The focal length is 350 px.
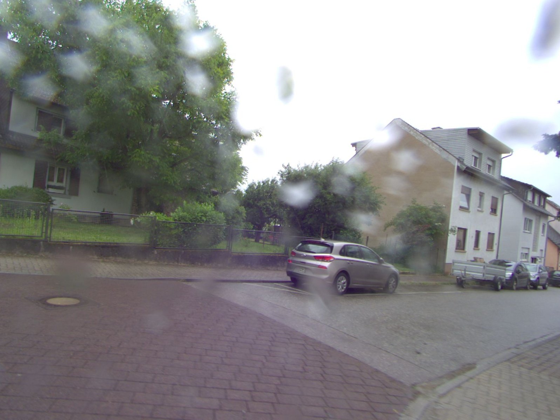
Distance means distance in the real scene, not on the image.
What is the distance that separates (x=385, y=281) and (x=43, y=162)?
55.0ft

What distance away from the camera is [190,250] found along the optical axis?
34.5ft

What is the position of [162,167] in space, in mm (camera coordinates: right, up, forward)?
(-5169, 1796, 14970)

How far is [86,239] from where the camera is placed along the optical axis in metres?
10.0

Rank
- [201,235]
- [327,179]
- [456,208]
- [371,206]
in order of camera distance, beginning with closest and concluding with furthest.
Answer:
[201,235] → [327,179] → [371,206] → [456,208]

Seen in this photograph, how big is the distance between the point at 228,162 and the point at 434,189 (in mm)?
13964

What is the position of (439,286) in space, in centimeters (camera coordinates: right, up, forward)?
(732, -341, 1614)

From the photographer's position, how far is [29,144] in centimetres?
1642

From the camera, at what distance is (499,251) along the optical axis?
3412 centimetres

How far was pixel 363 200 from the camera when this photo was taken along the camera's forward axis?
1826cm

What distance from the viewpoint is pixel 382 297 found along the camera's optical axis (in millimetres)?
9820

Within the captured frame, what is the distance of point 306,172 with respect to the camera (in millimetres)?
18420

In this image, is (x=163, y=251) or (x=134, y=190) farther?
(x=134, y=190)

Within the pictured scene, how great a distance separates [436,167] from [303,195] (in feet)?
35.7

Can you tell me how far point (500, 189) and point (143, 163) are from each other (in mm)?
27653

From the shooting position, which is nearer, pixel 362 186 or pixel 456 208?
pixel 362 186

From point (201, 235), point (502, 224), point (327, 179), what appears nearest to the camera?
point (201, 235)

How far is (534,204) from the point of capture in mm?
36587

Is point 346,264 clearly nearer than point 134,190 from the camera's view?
Yes

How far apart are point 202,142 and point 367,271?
1149cm

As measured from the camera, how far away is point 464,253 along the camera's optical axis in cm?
2470

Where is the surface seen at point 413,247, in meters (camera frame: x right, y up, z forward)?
(8.08, -2.23, 21.25)

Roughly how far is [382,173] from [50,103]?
2187 cm
